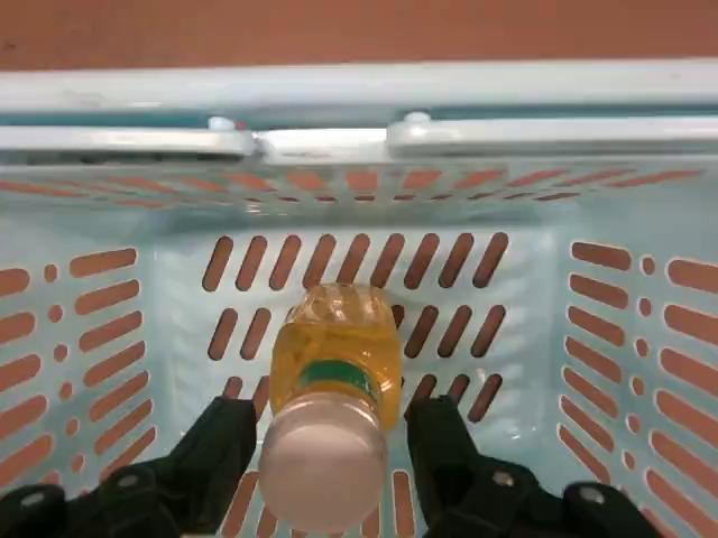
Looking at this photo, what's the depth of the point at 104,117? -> 9.4 cm
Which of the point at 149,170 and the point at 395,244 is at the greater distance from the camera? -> the point at 395,244
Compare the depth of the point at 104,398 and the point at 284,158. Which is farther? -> the point at 104,398
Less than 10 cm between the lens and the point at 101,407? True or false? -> false
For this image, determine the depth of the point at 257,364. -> 29.3 cm
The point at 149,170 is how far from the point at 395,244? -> 17.8 cm
